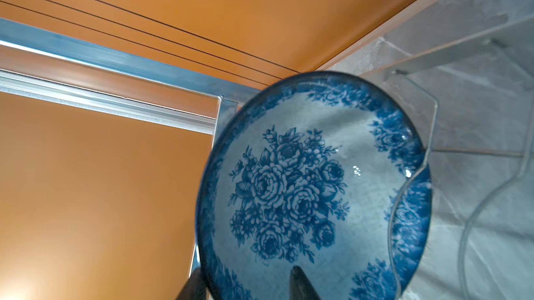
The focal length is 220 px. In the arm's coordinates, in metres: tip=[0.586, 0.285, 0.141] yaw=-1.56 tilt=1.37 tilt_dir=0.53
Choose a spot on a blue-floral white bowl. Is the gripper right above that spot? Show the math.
Blue-floral white bowl: at (314, 156)
Spot straight below the gripper: (249, 278)
Offset right in the image ~ 0.017 m
Offset up in the image ~ 0.056 m
Image right, in the arm's axes = (cos(yaw), sin(yaw)) = (cos(-1.56), sin(-1.56)) = (0.011, -1.000)
Image up, in the arm's axes = (-sin(yaw), cos(yaw)) = (1.000, 0.011)
Move = offset right * image right + offset up * image up = 0.017 * (0.011, -1.000) + 0.056 * (1.000, 0.011) = (0.056, -0.016) m
Target = tip + move = (0.586, 0.285) + (0.056, -0.016) = (0.642, 0.269) m
Distance to move = sqrt(0.056**2 + (-0.016)**2) = 0.058 m
Lined up (within 0.02 m)? 0.058 >= 0.02, so no
